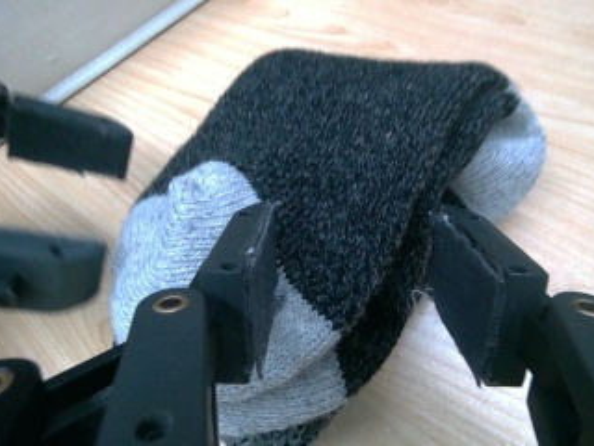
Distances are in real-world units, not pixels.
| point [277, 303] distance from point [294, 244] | 18 mm. |
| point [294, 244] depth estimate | 111 mm. |
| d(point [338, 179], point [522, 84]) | 161 mm. |
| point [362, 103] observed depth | 146 mm. |
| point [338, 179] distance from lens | 121 mm. |
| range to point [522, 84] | 216 mm. |
